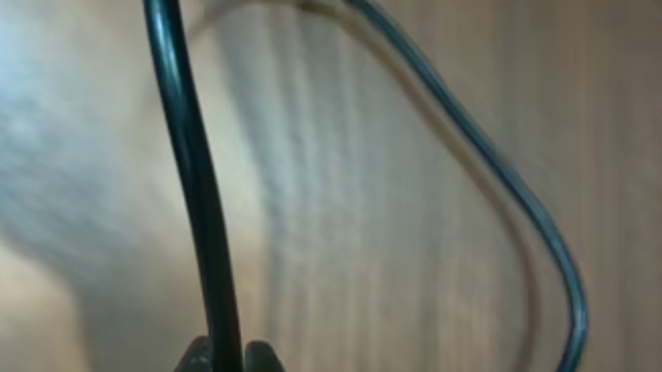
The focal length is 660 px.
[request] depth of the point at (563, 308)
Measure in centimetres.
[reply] About 16.8 cm
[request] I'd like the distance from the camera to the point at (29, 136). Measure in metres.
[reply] About 0.148 m
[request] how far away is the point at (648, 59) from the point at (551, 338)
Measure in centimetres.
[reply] About 7.6 cm
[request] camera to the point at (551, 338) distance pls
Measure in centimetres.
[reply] About 16.7 cm
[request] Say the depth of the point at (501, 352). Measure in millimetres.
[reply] About 164 mm
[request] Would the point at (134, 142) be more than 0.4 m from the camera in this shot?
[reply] No
